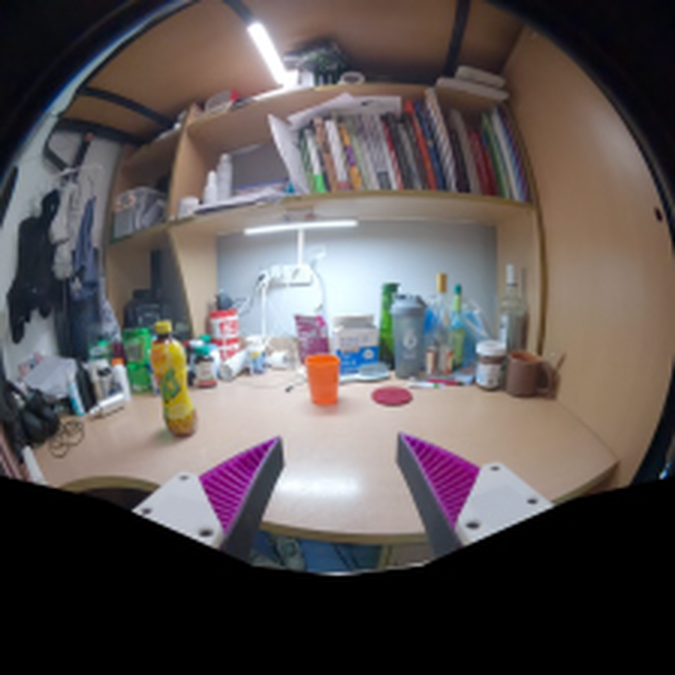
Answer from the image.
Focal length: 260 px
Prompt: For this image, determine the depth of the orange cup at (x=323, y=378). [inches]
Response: The depth is 21.2 inches.

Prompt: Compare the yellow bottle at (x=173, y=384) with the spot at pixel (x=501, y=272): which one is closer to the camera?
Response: The closer one is the yellow bottle at (x=173, y=384).

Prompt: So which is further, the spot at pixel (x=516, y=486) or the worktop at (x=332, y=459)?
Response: My answer is the worktop at (x=332, y=459).

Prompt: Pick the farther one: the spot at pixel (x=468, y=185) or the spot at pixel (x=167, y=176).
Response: The spot at pixel (x=167, y=176) is further.

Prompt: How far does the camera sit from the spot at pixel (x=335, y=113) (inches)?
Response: Around 19.4 inches.

